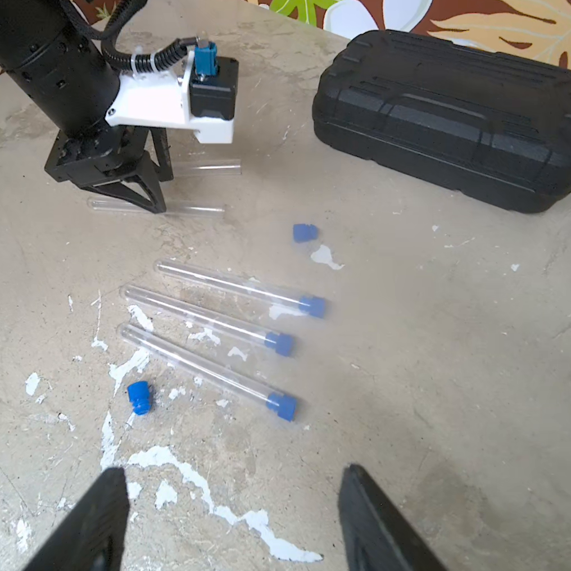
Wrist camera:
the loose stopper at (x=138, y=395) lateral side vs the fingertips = Left.
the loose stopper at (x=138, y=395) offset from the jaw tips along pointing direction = 0.155 m.
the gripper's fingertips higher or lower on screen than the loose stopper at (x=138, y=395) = Lower.
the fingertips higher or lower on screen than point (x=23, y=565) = Higher.
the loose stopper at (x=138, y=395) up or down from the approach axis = Down.
